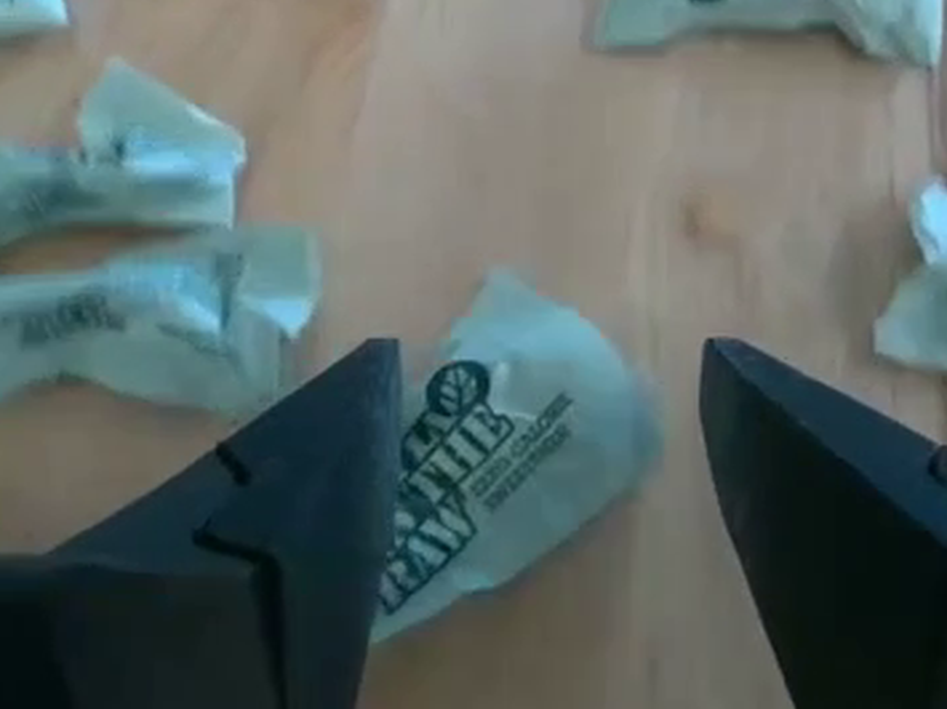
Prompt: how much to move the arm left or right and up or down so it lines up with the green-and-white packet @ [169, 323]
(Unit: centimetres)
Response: 5 to the left, then 1 up

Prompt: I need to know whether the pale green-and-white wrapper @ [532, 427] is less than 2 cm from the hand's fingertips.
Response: Yes

